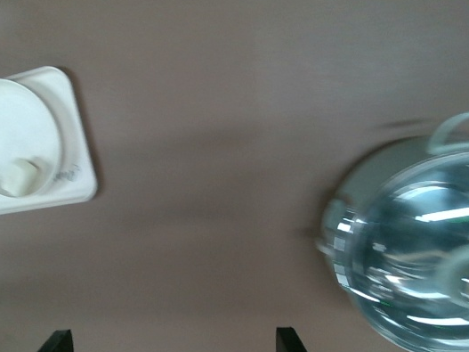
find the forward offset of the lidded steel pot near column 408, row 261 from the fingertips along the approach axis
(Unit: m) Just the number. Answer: 0.285
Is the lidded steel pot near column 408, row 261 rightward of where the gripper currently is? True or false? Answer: True
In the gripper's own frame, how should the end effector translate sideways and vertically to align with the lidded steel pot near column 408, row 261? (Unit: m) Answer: right 0.294 and down 0.044
